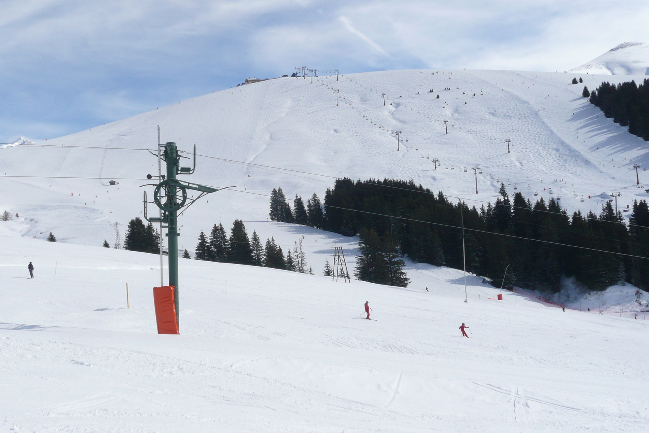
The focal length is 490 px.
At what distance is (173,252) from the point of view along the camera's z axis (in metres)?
15.7

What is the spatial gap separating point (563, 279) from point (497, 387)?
157ft

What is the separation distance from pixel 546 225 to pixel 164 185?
5132cm

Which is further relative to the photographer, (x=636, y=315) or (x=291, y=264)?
(x=291, y=264)

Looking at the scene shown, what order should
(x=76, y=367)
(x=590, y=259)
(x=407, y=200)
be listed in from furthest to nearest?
1. (x=407, y=200)
2. (x=590, y=259)
3. (x=76, y=367)

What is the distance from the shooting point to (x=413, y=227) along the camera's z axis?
62062 millimetres

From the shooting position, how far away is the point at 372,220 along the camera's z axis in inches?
2756

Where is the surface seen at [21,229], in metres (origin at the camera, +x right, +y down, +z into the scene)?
(-45.54, 1.95, 73.12)

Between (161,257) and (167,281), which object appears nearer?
(161,257)

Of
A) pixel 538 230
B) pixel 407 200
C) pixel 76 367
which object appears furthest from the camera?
pixel 407 200

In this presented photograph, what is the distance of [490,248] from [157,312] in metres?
46.9

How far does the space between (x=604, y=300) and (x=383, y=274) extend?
21092mm

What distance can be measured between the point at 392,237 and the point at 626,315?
29455mm

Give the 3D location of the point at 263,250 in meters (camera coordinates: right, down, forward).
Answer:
(-7.83, 4.29, 62.00)

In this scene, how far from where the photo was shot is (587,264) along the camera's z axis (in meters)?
49.2

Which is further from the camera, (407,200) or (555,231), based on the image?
(407,200)

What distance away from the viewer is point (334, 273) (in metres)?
55.1

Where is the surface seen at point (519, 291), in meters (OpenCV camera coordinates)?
(20.36, 7.87, 50.75)

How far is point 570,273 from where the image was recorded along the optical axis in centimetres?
5259

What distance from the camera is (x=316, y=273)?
5619cm

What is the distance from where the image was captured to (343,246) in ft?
222

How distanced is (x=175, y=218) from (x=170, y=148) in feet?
7.55

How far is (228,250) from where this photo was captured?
2399 inches
